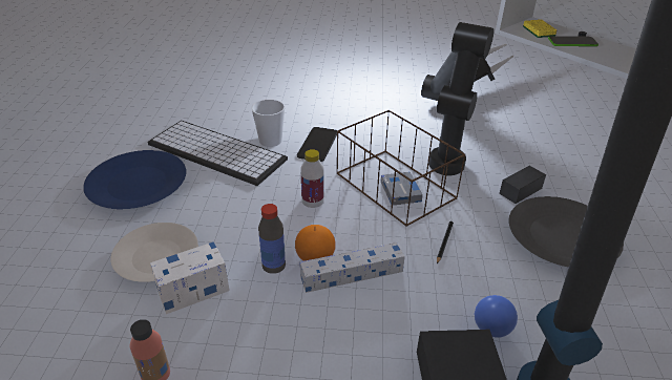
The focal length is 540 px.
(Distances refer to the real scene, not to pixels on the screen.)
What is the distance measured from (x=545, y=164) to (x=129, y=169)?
3.413 feet

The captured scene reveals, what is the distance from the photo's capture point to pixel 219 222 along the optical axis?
1.182m

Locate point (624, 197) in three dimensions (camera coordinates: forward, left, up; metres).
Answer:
(0.590, -0.309, -0.008)

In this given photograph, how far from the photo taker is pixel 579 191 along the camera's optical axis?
4.217 feet

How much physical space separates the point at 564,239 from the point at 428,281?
32.2 centimetres

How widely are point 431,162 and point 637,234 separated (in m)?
0.472

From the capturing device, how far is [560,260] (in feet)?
3.552

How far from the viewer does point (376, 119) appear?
1543mm

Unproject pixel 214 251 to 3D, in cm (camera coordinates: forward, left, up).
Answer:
(100.1, 22.7, -11.5)

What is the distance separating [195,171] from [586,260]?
94.4cm

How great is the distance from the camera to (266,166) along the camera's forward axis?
1322 millimetres

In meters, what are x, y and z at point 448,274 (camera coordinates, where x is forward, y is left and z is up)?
(1.067, -0.221, -0.166)

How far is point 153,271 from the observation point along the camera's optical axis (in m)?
0.959

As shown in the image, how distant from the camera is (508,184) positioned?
4.062 feet

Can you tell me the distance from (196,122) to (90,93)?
1.315 feet

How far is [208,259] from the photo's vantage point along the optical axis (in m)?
0.984

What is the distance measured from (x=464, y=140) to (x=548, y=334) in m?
0.775

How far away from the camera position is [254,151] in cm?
137.3
